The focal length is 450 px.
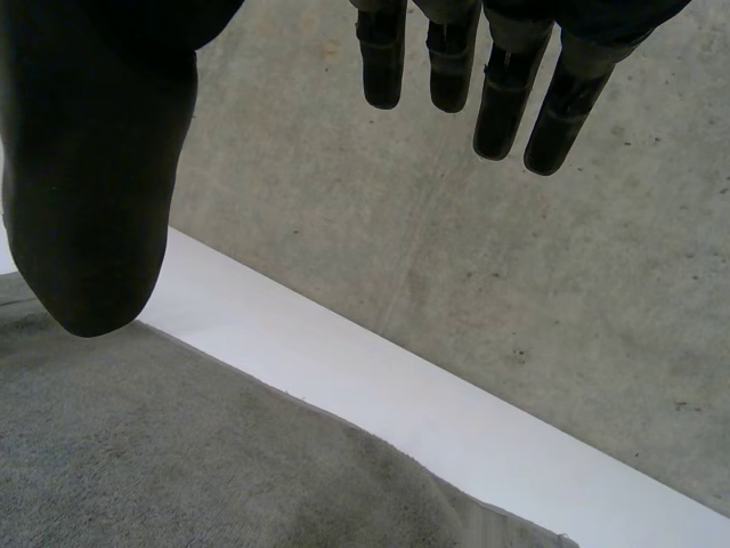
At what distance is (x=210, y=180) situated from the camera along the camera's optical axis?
2.867 ft

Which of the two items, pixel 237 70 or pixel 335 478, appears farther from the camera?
pixel 237 70

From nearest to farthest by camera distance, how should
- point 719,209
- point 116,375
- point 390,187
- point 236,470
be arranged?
point 236,470 → point 116,375 → point 719,209 → point 390,187

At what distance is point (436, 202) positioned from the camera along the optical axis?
68.8 centimetres

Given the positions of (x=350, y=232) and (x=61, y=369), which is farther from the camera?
(x=350, y=232)

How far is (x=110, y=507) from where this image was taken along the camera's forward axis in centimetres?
28.7

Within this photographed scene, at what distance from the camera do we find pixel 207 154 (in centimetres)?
87.2

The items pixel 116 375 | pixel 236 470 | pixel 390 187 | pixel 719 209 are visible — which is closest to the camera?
pixel 236 470

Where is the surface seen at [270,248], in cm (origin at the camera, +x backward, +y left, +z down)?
(-82.7, 16.5, -4.0)

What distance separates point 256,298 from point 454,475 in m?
0.402

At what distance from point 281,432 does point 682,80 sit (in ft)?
2.013

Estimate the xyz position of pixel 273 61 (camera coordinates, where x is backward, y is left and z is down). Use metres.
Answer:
(-0.787, 0.154, -0.368)

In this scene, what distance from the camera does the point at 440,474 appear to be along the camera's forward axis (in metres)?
0.446

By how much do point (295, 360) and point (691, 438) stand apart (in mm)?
519

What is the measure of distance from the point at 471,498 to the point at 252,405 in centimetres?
22.0

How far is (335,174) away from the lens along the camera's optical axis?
2.479 ft

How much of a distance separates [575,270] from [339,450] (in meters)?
0.412

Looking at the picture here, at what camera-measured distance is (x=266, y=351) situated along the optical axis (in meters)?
0.559

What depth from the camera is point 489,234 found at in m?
0.659

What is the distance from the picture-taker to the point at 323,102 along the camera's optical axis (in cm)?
75.3

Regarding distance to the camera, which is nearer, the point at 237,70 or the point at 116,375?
the point at 116,375

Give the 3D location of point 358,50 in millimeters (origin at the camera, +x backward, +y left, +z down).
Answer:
(-718, 4, -352)

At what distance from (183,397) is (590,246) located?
531 mm
